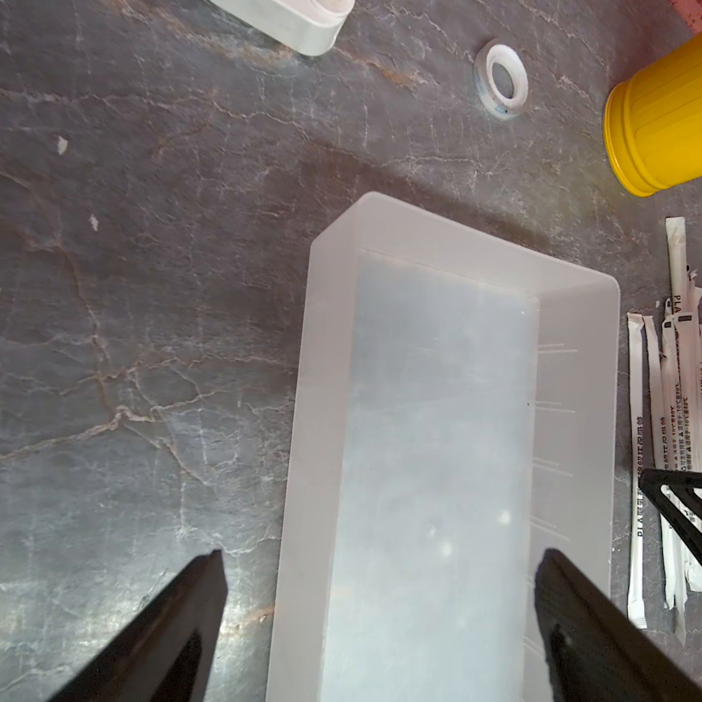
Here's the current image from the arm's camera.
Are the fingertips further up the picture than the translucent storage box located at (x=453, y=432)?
No.
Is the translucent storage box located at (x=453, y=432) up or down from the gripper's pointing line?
Down.
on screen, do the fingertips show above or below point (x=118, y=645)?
Above.
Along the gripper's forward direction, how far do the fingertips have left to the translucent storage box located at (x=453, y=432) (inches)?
5.0 inches.
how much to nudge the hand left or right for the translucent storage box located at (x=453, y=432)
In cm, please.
Right 4.6 centimeters.
